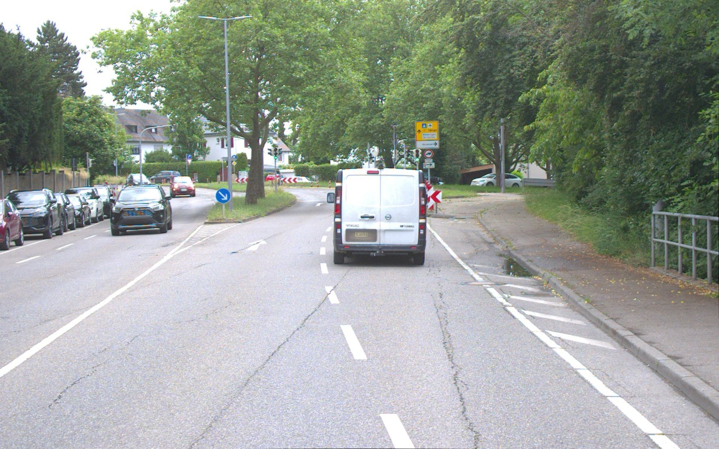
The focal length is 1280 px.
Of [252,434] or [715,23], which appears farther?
[715,23]

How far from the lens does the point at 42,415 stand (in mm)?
8876

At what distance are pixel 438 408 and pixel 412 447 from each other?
1340mm

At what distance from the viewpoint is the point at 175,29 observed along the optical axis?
71.1 meters

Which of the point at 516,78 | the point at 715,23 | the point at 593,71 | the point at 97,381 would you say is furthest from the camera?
the point at 516,78

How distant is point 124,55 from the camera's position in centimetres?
5916

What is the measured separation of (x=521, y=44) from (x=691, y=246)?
14.8 metres

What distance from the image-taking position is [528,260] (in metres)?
27.7

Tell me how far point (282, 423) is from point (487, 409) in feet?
5.37

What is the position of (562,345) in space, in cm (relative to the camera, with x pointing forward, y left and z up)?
(1316, -211, -128)

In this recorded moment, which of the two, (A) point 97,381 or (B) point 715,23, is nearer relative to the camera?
(A) point 97,381

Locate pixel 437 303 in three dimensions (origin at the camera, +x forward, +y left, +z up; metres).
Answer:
(17.79, -1.12, -1.15)

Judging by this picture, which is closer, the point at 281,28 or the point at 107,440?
the point at 107,440

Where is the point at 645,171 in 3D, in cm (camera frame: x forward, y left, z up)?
(2606, -586, 98)

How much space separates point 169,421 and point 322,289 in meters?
11.3

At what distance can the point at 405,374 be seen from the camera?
1088 centimetres

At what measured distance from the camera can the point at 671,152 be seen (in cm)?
2213

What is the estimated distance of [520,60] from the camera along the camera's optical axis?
33.9 metres

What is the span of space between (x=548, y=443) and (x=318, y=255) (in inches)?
811

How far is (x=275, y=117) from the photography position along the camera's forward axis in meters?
64.5

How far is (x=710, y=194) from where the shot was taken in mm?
20565

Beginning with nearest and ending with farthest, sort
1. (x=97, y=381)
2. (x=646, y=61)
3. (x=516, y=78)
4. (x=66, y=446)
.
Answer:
(x=66, y=446), (x=97, y=381), (x=646, y=61), (x=516, y=78)

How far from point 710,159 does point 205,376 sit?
12107 millimetres
